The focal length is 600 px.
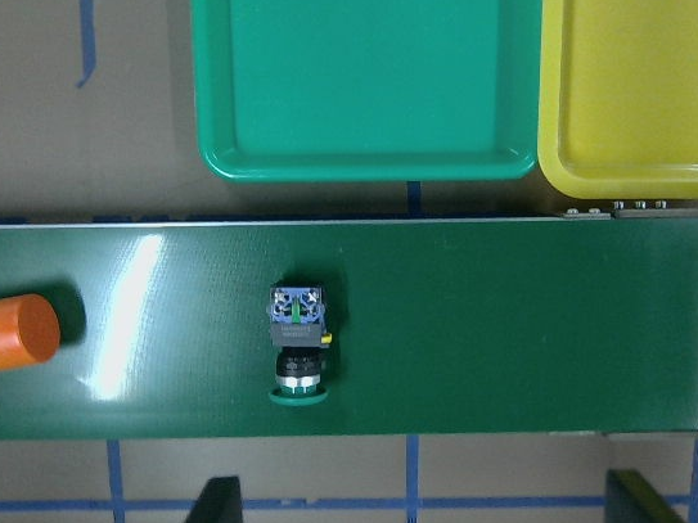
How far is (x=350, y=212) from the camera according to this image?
1.527 ft

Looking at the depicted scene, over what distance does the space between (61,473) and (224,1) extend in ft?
1.31

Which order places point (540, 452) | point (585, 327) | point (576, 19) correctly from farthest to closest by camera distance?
point (540, 452) → point (576, 19) → point (585, 327)

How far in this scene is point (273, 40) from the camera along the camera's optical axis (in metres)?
0.45

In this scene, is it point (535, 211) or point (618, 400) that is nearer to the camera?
point (618, 400)

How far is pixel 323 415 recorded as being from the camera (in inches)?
16.30

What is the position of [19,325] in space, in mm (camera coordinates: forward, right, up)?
(391, -211, -41)

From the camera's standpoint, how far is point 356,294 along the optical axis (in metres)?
0.40

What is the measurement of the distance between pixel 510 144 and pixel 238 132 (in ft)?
0.68

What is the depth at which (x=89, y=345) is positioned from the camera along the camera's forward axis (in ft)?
1.37

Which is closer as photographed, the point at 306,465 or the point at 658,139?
the point at 658,139

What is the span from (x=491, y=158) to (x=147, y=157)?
262 mm

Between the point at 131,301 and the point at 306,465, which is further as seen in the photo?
the point at 306,465

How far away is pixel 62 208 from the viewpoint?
18.72 inches

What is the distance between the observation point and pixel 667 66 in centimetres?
44.1

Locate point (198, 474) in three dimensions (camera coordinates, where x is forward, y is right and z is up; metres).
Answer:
(0.500, -0.125, -0.177)

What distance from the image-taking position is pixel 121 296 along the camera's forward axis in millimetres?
412

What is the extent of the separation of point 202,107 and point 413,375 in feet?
0.80

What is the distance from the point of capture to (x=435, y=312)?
15.86 inches

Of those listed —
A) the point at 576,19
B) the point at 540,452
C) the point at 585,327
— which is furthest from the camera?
the point at 540,452

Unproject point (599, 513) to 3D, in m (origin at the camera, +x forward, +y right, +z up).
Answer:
(0.489, 0.210, -0.212)

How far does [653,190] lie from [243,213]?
1.005 ft

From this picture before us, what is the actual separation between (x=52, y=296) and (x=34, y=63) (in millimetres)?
182
